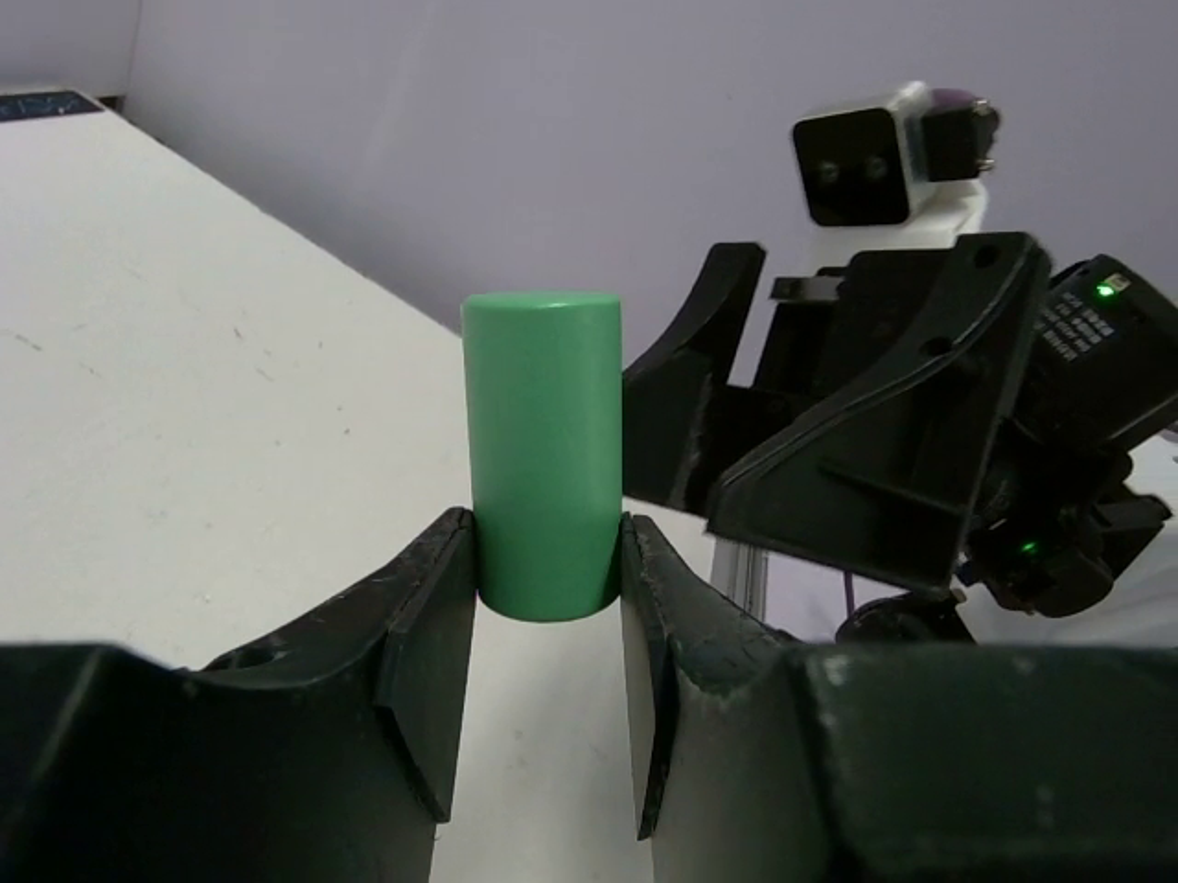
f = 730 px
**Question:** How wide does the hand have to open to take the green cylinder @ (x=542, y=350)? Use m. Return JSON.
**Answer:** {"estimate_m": 0.027}

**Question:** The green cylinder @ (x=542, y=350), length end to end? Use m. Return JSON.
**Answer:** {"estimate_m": 0.060}

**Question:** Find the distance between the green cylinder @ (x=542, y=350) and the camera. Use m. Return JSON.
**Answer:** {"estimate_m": 0.121}

